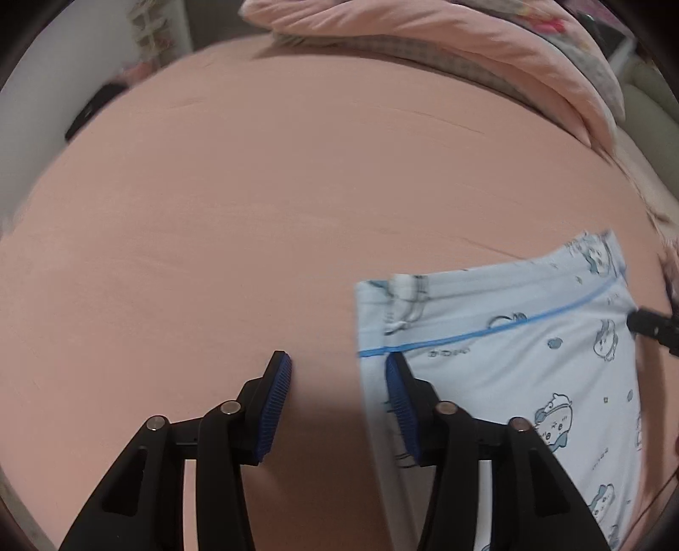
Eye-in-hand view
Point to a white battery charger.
I don't see a white battery charger.
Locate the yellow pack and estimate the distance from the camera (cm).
I can't tell, because I don't see any yellow pack.
